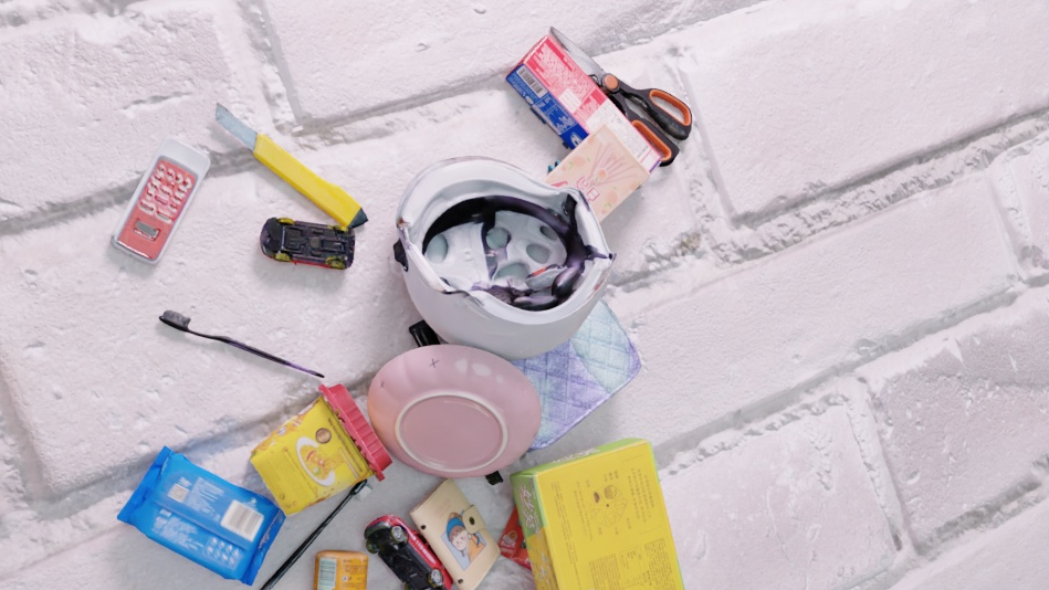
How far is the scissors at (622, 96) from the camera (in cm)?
127.7
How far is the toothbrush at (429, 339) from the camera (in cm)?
118.1
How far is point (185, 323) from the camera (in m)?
1.097
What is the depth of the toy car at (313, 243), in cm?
112.2
